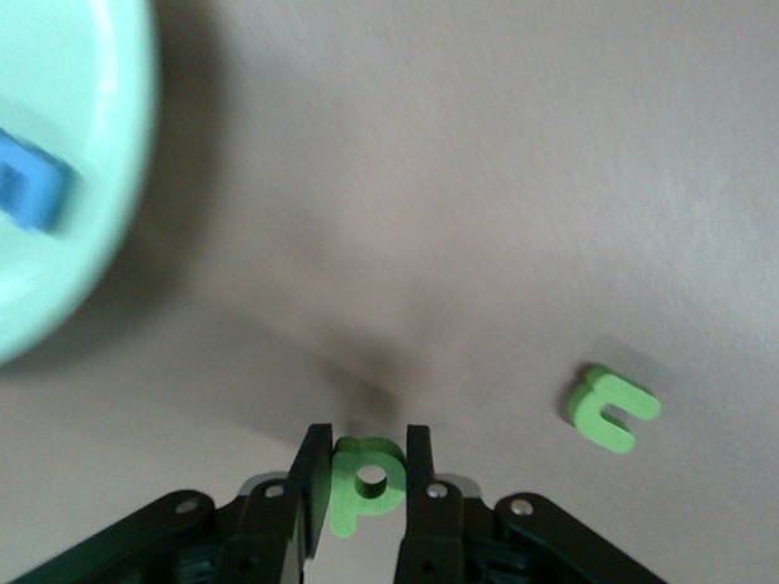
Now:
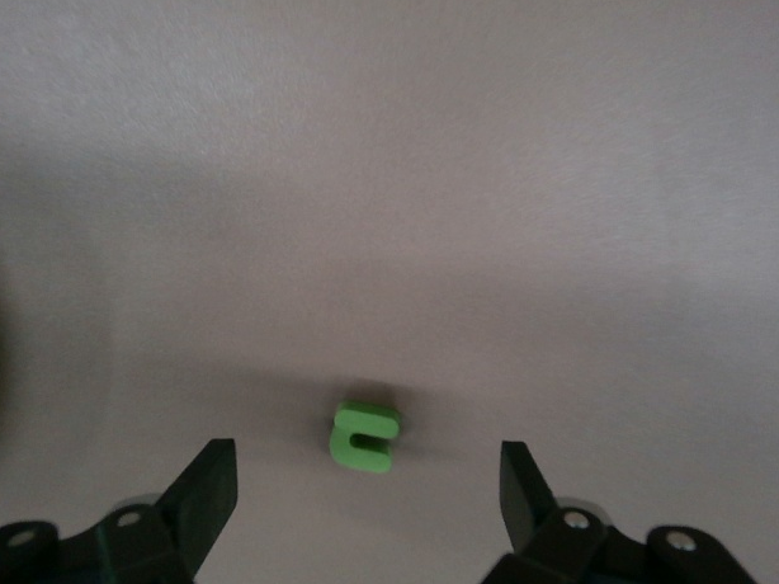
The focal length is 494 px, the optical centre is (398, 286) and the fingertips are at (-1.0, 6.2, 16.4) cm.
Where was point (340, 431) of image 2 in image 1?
[596, 399]
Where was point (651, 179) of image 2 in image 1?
out of view
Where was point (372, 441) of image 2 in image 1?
[621, 416]
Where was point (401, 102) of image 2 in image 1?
out of view
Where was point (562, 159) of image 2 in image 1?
out of view
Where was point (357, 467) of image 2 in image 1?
[596, 442]
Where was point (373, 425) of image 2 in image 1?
[634, 399]
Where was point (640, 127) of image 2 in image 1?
out of view
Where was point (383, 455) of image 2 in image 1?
[627, 433]
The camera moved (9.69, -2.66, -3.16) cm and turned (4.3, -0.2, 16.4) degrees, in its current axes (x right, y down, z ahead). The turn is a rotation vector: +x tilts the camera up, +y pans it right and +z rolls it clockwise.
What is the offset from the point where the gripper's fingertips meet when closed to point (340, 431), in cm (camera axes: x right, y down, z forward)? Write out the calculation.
Match in image 1: (596, 399)
Lens distortion: small
Corrected for the turn = (596, 399) rotated by (-4.3, 0.2, -16.4) degrees = (631, 376)
Parallax in x = 631 - 340 = 291 px
Pixels from centre = 631 - 398 = 233 px
Depth = (focal length × move right - pixels from centre × move ahead) / parallax = (494 × 9.69 - 233 × (-3.16)) / 291 = (4786.86 - (-736.28)) / 291 = 5523.14 / 291 = 19.0 cm
Right of the camera = (x - centre x) × depth / focal length = (340 - 398) × 19.0 / 494 = -2.2 cm
Down from the camera = (y - centre y) × depth / focal length = (431 - 286) × 19.0 / 494 = 5.6 cm
Offset = (right, down, depth) - fingertips = (-2.2, 5.6, 19.0) - (-1.0, 6.2, 16.4) = (-1.2, -0.6, 2.6) cm
Would closing now pinch that exact spot? no
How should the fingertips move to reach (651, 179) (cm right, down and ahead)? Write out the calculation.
Match in image 1: out of view, so can't triangulate
Depth by eye ≈ 17.5 cm
Right of the camera = (x - centre x) × depth / focal length = (651 - 398) × 17.5 / 494 = 9.0 cm
Down from the camera = (y - centre y) × depth / focal length = (179 - 286) × 17.5 / 494 = -3.8 cm
Offset = (right, down, depth) - fingertips = (9.0, -3.8, 17.5) - (-1.0, 6.2, 16.4) = (10.0, -10.0, 1.1) cm
Would closing now pinch that exact spot? no
